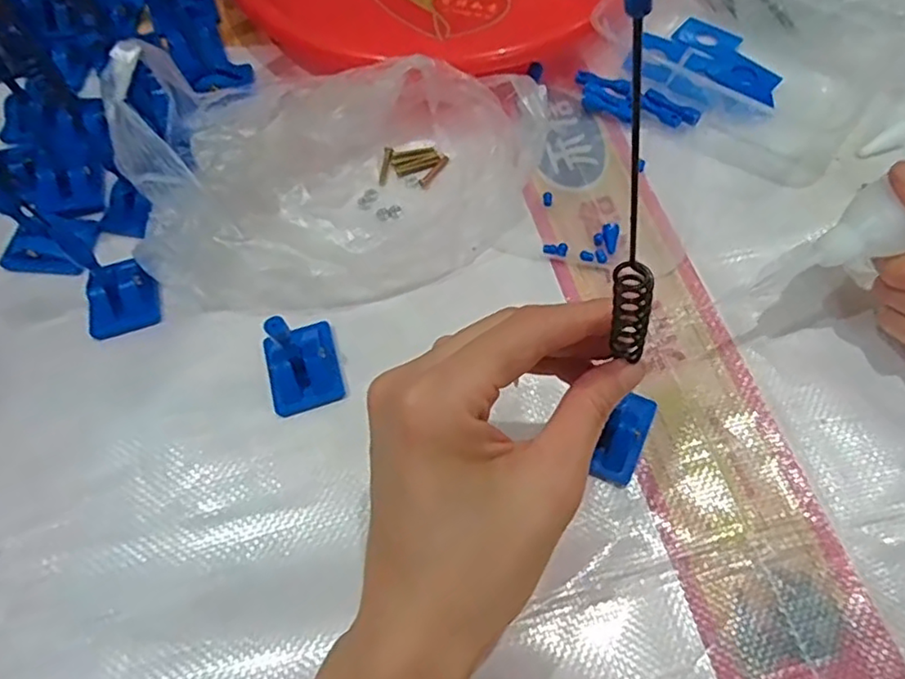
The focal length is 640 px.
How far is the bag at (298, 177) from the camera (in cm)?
33.8
